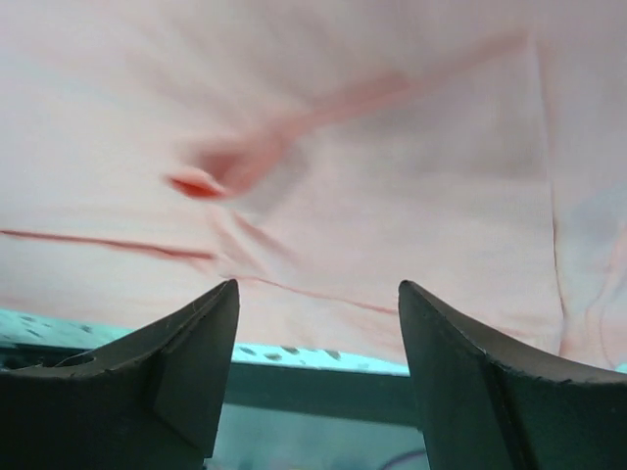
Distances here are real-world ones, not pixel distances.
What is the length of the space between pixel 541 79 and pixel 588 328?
178mm

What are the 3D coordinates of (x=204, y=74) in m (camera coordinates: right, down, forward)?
(-0.053, -0.075, 0.172)

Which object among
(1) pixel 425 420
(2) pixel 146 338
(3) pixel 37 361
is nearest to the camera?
(2) pixel 146 338

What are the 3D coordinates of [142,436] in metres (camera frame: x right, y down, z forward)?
(-0.033, 0.036, 0.069)

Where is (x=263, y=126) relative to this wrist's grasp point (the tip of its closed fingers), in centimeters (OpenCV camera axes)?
(-2.7, -7.3, 3.7)

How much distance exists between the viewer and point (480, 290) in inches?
9.43

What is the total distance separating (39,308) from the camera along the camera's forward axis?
415mm

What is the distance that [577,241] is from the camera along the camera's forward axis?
0.20m

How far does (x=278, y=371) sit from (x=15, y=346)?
39.9 cm

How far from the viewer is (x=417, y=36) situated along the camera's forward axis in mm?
143

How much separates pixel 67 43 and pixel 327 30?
123mm

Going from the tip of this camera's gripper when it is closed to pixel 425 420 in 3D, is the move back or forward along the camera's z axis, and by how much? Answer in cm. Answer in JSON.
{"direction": "back", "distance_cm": 3.9}

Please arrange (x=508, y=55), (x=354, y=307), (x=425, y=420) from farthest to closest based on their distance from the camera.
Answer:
(x=354, y=307)
(x=508, y=55)
(x=425, y=420)

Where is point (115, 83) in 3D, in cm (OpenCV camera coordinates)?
(-10.0, -7.6, 18.5)

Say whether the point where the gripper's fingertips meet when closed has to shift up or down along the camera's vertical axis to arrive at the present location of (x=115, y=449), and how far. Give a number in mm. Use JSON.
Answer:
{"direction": "down", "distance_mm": 17}

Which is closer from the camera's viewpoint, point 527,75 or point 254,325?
point 527,75

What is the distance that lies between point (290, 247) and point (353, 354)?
140mm

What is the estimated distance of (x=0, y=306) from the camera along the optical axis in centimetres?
43.4

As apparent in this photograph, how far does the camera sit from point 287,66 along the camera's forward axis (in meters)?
0.16

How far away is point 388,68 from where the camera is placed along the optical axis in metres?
0.15

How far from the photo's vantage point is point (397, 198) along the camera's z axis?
0.20m

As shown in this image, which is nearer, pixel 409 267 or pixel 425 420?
pixel 425 420

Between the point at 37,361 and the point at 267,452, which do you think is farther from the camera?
the point at 267,452

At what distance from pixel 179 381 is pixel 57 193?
235 millimetres

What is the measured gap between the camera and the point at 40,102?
203mm

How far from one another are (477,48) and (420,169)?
0.06 meters

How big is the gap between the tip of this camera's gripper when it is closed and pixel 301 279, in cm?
12.2
